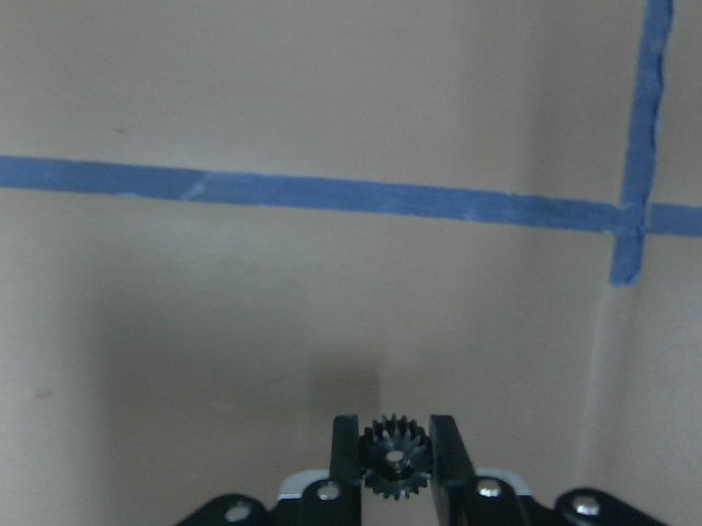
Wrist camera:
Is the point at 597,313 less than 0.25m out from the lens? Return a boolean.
True
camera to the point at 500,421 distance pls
0.17m
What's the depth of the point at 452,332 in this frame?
0.17m
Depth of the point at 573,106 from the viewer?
0.16m
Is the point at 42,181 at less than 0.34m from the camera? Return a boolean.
True
